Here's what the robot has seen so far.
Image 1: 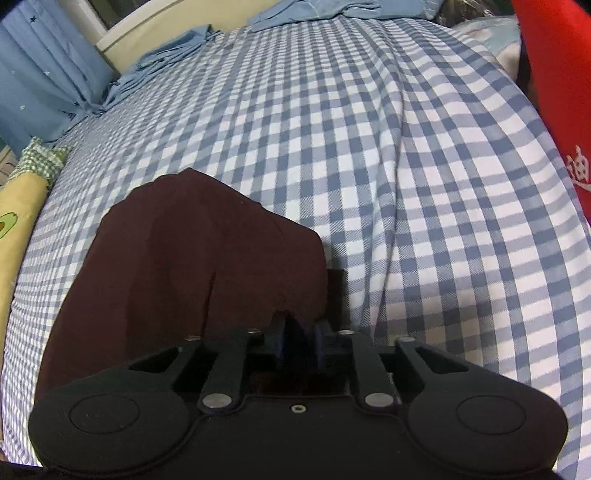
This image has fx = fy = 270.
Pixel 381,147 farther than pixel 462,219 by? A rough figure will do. 4cm
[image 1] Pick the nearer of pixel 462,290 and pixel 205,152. Pixel 462,290
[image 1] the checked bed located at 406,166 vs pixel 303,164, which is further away Pixel 303,164
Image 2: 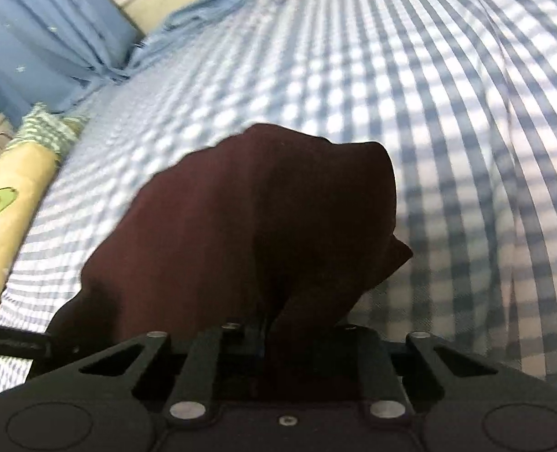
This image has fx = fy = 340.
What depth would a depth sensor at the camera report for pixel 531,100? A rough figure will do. 25cm
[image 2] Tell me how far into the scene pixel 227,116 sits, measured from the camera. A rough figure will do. 49cm
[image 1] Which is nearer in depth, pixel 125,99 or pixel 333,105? Pixel 333,105
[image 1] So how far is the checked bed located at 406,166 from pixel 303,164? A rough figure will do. 12cm
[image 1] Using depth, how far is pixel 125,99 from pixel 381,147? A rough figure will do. 102cm
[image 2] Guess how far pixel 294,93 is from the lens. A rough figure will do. 44cm
